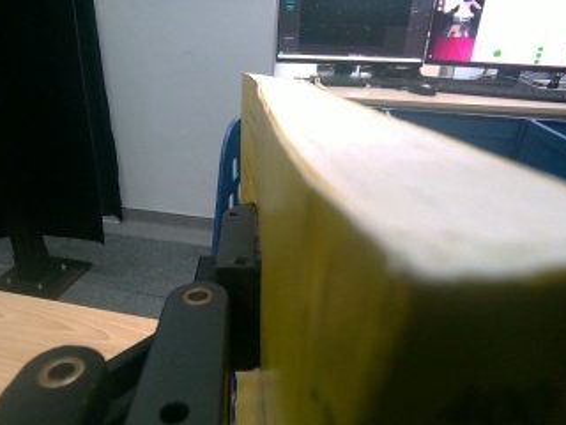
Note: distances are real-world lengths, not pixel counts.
The distance separating the spot at pixel (145, 284) and the spot at pixel (414, 75) is roughly 4.6 ft.
Along the camera's viewing axis, the spot at pixel (121, 270) is 5.3 ft out.
The distance between the lens and the spot at pixel (145, 284) is 5.0 ft.
